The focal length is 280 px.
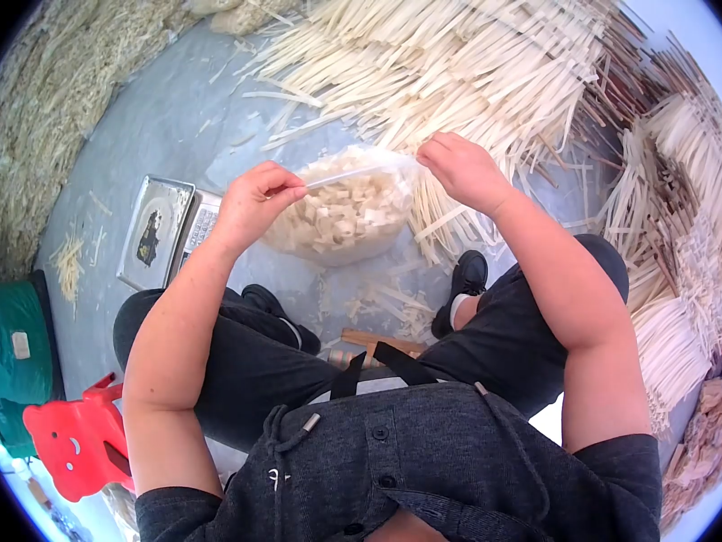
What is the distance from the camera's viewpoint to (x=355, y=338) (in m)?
0.691

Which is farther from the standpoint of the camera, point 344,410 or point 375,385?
point 375,385

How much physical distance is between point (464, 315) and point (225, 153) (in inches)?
32.78

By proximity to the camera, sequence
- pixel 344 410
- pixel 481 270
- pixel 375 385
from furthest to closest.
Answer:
pixel 481 270 → pixel 375 385 → pixel 344 410

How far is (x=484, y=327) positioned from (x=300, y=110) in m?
0.797

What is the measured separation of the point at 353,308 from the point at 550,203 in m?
0.723

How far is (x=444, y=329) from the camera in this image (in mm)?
658

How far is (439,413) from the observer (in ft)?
0.638

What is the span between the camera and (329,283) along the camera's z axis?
28.38 inches

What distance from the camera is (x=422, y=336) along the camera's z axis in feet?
2.337

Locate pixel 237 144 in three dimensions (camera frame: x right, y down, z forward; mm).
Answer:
(-394, -396, 747)

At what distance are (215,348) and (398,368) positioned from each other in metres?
0.255

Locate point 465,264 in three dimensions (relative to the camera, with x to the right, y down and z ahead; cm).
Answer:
(27.1, -1.6, 68.7)

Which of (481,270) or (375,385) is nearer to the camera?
(375,385)

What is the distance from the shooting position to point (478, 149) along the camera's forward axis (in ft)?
0.978

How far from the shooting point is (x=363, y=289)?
2.358 feet

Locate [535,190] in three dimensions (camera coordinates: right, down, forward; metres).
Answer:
(0.562, -0.258, 0.738)

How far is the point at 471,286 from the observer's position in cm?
64.3

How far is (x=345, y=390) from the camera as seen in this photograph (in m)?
0.324

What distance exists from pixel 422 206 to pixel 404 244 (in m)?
0.111

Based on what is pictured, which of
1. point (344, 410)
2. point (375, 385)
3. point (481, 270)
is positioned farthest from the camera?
point (481, 270)

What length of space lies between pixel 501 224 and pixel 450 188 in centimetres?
7.7
